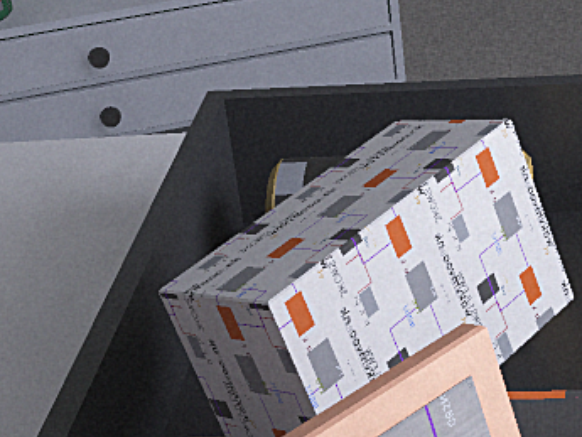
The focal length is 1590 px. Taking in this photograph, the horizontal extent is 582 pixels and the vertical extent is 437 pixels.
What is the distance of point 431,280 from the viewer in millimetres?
558

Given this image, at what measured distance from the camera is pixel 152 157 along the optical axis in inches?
37.05

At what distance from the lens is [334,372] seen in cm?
53.1

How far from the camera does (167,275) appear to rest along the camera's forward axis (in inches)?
27.65

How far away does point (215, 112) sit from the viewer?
0.802 m

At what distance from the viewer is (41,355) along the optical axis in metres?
0.762

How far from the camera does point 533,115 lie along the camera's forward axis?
2.599 feet
